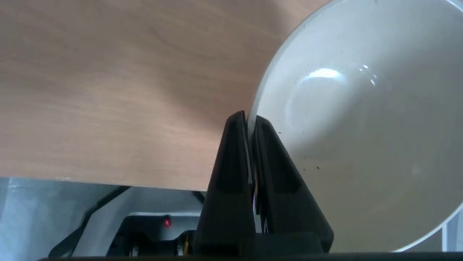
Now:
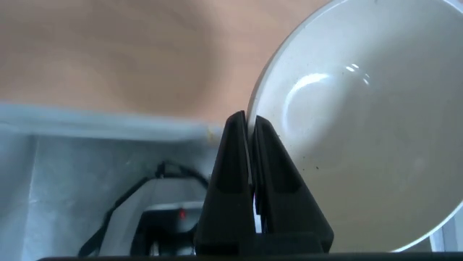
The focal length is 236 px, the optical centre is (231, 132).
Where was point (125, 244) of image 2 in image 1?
[102, 247]
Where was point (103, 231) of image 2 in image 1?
[80, 232]
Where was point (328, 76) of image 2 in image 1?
moved
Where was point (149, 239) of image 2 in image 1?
[129, 244]
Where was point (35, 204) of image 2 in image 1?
[15, 191]
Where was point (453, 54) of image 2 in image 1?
out of view
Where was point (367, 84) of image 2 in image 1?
moved
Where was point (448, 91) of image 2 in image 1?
out of view
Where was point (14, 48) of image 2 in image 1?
out of view
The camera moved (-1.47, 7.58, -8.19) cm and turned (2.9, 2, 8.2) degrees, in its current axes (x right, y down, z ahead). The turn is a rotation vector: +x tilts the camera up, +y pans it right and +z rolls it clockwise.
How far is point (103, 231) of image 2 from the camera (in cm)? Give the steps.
Match in image 1: (80, 232)
Lens distortion: small
With the camera's turn undone = (80, 232) rotated by (-2.9, -2, -8.2) degrees = (82, 271)
Shift in y = 271 - 231 = 40 px
Pixels from centre = 271 - 132 = 139 px
Depth = (focal length · move down - pixels from centre · move ahead) / shift = (236 · 7.58 - 139 · (-8.19)) / 40 = (1788.88 - (-1138.41)) / 40 = 2927.29 / 40 = 73.2 cm
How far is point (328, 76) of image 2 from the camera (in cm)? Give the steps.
Match in image 1: it moved, so can't triangulate
Depth ≈ 15.2 cm
